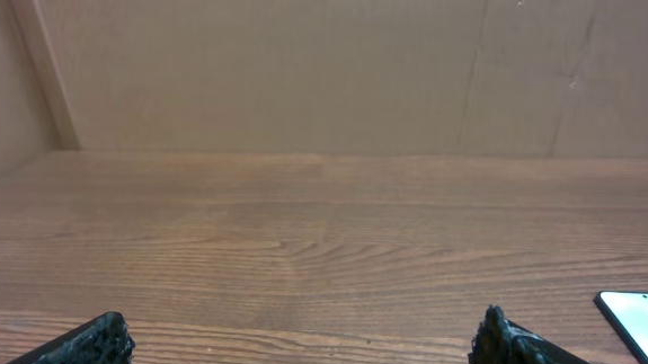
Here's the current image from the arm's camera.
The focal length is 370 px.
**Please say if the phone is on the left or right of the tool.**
right

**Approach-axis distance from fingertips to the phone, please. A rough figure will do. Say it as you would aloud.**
one hundred sixty-two millimetres

